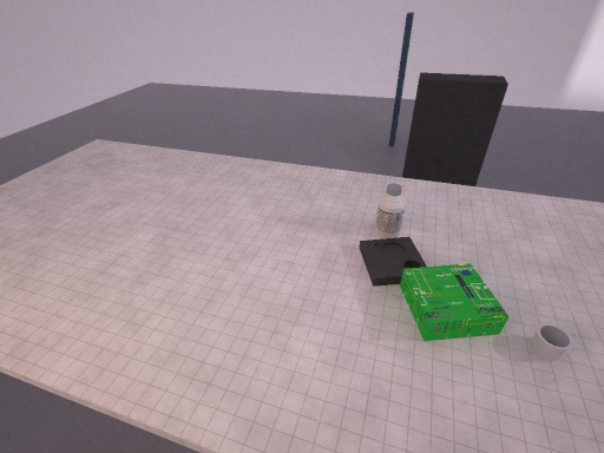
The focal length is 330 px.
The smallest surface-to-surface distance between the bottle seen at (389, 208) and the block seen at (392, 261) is 2.2 centimeters.
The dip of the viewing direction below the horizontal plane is 36 deg.
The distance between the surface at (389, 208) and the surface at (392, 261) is 11.2 centimeters.
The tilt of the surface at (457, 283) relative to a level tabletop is 0 deg.
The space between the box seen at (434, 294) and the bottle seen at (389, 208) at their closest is 13.8 centimeters.
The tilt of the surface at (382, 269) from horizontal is 0 deg.
